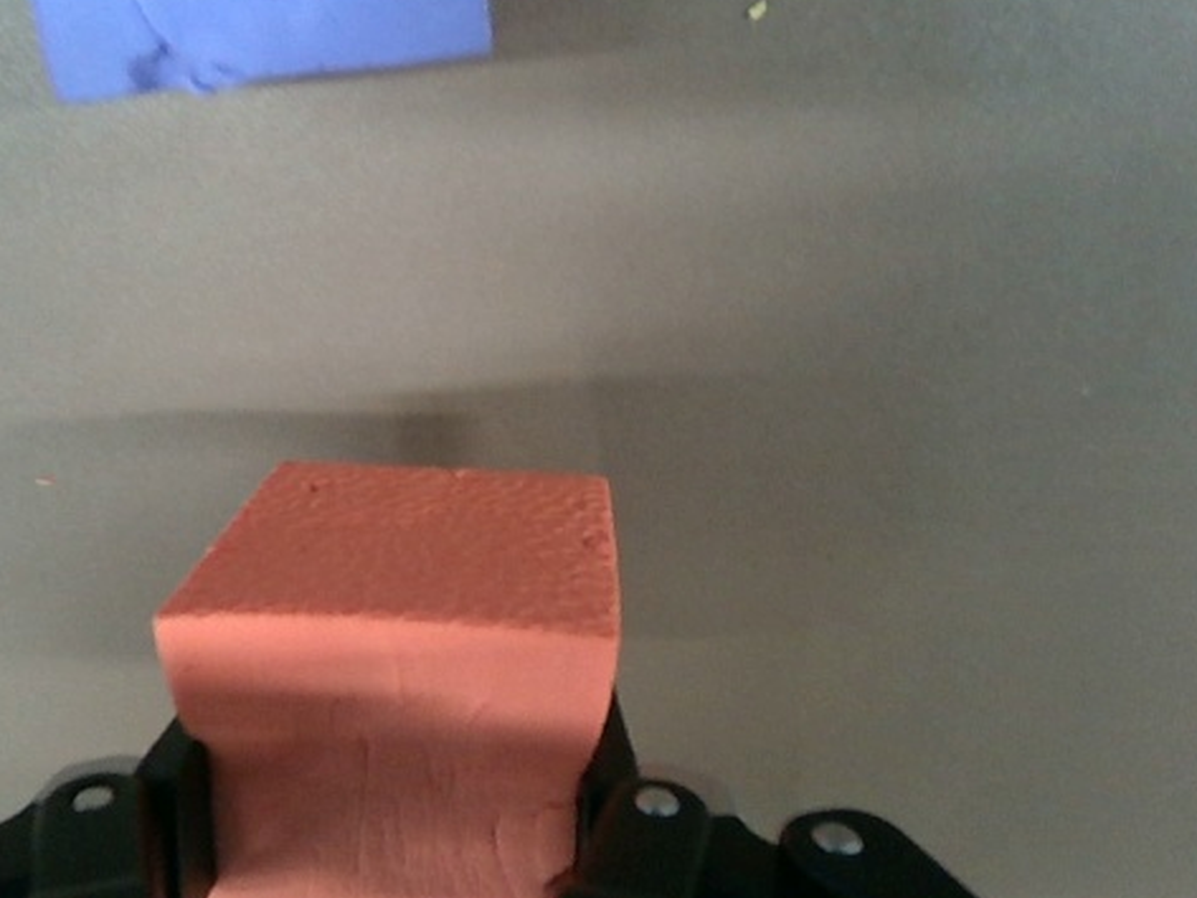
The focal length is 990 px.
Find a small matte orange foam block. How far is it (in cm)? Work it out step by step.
Position in the image: (391, 645)
Edges: (181, 720), (602, 720)
Apparent size = 602 - 181 = 421 px
Real size ≈ 5.5 cm
Depth = focal length × real size / apparent size = 990 × 5.5 / 421 = 12.9 cm
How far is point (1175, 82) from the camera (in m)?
0.188
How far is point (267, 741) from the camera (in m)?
0.129
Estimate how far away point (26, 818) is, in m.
0.117
